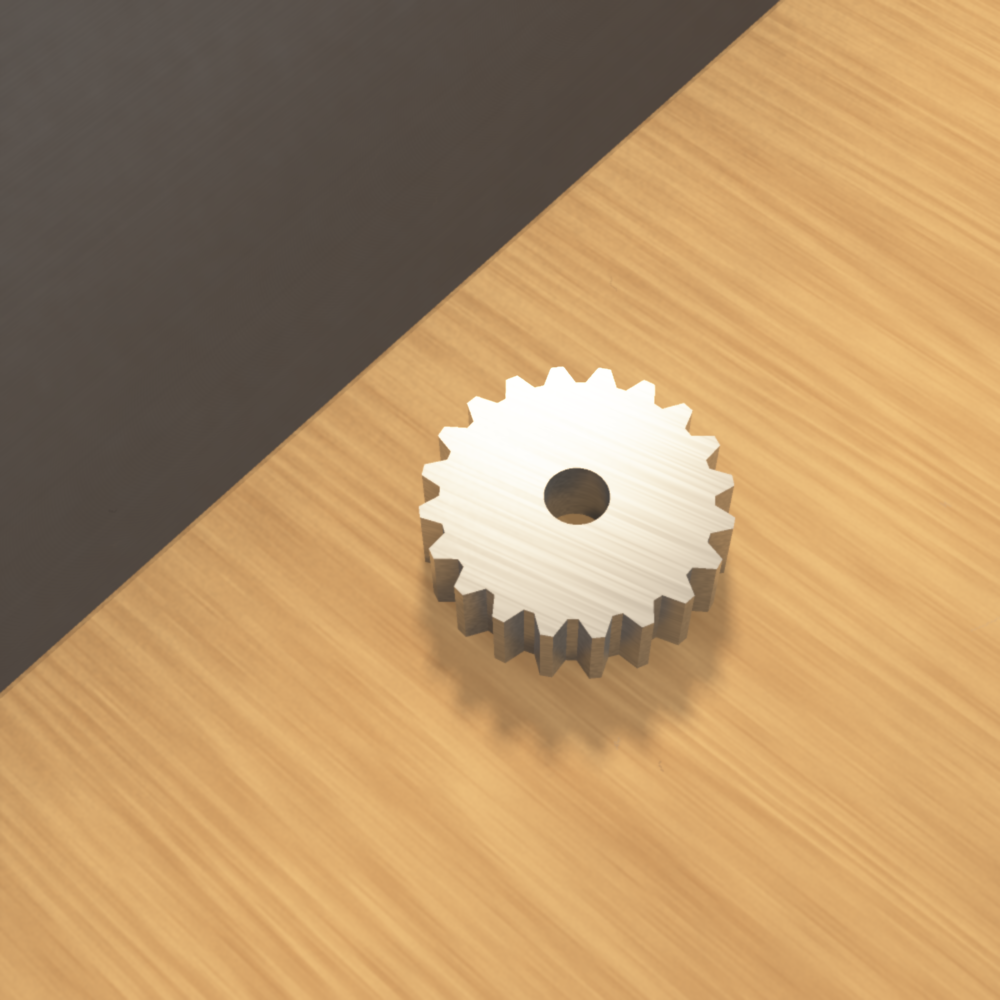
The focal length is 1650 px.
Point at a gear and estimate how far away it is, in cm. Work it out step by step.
Location: (555, 563)
Edge pixels: (420, 518), (733, 527)
Span in the image = sqrt((733 - 420)^2 + (527 - 518)^2) = 313 px
Physical span: about 5.4 cm
Depth = focal length * physical span / span in the image = 1650 * 5.4 / 313 = 28.5 cm
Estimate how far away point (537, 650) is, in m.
0.28
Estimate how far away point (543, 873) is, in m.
0.27
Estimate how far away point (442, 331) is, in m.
0.33
